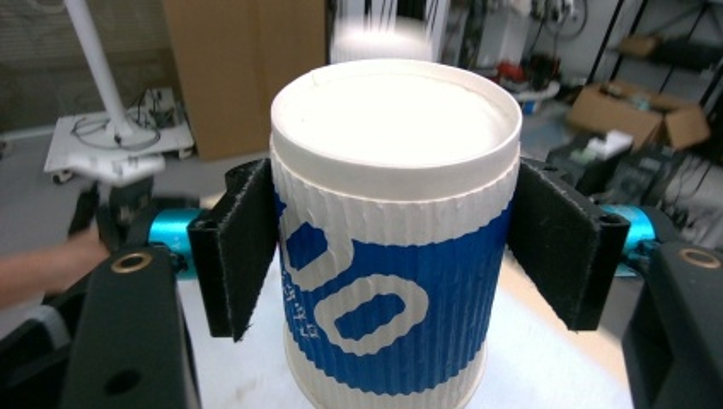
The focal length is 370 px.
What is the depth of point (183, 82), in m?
1.795
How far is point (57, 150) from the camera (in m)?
1.861
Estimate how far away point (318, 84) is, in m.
0.102
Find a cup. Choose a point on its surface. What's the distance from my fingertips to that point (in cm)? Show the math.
Where the fingertips would meet: pixel (390, 225), depth ≈ 11.2 cm
Cup: pixel (393, 256), depth ≈ 7.6 cm
Ahead = object depth - fingertip depth = 7.6 - 11.2 = -3.6 cm
Right of the fingertips ≈ -0.2 cm
Down from the fingertips ≈ 0.4 cm
Distance = √(ahead² + right² + down²) = √((-3.6)² + (-0.2)² + 0.4²) = 3.6 cm
